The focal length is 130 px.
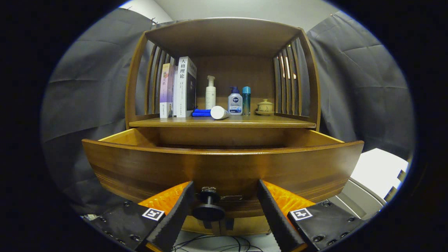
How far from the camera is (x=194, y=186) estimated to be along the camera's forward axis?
0.134m

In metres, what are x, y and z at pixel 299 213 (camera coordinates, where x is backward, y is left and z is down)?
(-0.055, -0.051, 0.067)

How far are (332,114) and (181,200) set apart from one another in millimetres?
1102

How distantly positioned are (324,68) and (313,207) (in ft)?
4.478

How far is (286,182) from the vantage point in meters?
0.136

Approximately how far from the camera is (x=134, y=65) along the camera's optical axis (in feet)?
0.903

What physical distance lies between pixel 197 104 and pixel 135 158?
51.2 centimetres

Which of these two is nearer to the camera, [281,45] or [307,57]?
[307,57]

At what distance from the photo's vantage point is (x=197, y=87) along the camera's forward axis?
1.996ft

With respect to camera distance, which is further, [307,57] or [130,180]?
[307,57]

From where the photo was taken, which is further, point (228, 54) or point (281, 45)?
point (228, 54)

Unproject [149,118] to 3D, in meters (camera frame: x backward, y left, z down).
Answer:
(-0.410, 0.268, -0.036)

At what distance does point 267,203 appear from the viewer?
9.2cm

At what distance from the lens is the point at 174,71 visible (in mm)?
437

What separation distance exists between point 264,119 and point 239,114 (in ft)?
0.519

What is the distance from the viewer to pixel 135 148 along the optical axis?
13.2 cm

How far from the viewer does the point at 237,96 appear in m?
0.516
